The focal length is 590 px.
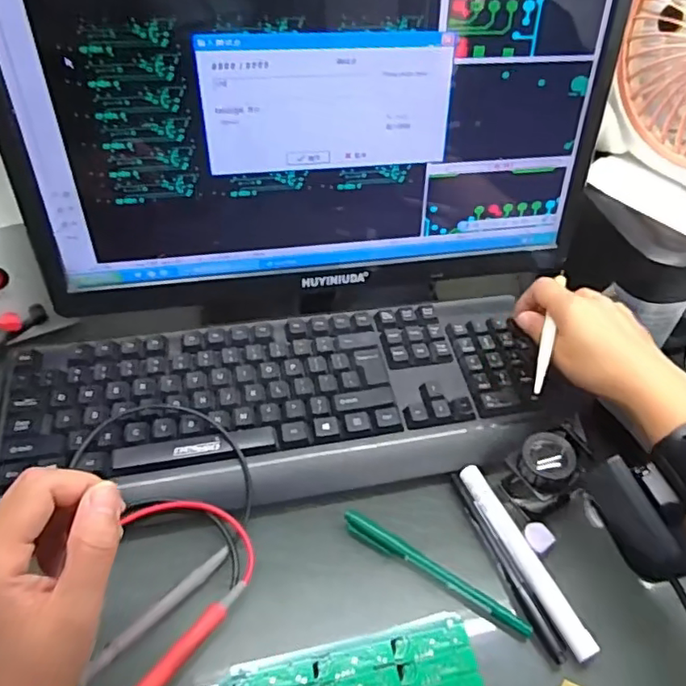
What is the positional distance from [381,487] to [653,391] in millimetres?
203

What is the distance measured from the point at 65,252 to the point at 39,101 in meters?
0.109

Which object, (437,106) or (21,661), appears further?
(437,106)

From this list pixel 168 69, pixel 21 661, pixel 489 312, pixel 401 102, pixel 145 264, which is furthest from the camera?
pixel 489 312

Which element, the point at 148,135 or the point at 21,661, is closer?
the point at 21,661

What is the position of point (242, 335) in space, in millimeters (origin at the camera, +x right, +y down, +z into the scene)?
(-84, -6, 496)

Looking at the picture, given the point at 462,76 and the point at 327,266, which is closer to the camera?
the point at 462,76

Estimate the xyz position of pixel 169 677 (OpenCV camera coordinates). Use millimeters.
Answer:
(-98, 191, 344)

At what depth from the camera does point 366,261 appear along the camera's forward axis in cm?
49.9

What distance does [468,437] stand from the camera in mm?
455

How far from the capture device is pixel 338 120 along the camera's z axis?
0.427 metres

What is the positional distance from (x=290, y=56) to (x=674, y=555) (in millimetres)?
403

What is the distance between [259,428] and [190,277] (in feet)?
0.457

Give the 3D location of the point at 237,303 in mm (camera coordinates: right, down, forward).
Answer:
(-100, -37, 564)

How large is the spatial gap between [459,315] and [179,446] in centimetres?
26.2

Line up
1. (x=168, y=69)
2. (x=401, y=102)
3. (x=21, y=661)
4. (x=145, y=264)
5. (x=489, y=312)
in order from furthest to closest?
(x=489, y=312)
(x=145, y=264)
(x=401, y=102)
(x=168, y=69)
(x=21, y=661)

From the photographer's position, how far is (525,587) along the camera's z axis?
38.6cm

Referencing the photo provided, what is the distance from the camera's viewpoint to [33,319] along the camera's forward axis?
50.7 centimetres

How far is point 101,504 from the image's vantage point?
0.895ft

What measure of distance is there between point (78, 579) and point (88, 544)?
1.5 cm

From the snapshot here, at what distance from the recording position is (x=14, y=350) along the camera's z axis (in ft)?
1.573

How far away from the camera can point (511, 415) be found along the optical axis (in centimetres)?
46.7

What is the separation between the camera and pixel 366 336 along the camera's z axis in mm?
503
